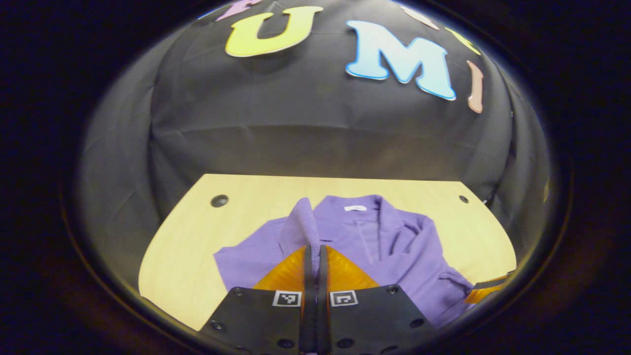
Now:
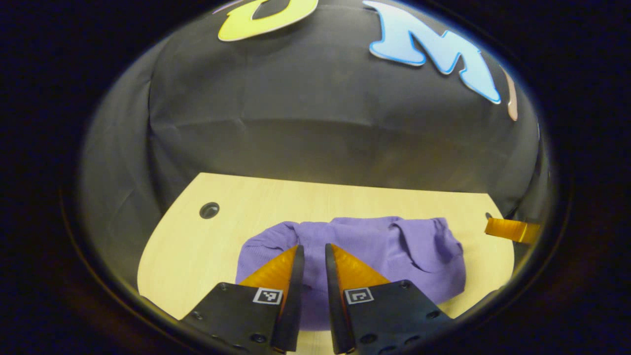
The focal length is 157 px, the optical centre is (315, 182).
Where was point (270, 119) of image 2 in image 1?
[269, 125]
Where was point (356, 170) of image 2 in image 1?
[338, 164]
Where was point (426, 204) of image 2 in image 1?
[400, 189]
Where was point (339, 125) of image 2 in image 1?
[323, 129]
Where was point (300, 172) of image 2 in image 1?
[293, 168]
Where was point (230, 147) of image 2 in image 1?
[234, 149]
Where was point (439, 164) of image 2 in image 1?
[406, 155]
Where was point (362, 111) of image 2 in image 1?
[339, 117]
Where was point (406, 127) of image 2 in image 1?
[374, 128]
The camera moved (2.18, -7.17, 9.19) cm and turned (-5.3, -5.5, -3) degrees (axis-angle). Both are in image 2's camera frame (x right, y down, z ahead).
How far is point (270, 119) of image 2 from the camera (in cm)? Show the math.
Same point in image 1: (269, 125)
Lens distortion: too large to triangulate
Estimated depth ≈ 34.1 cm
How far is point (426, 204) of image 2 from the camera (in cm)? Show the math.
Same point in image 1: (400, 189)
Lens distortion: too large to triangulate
Estimated depth ≈ 36.1 cm
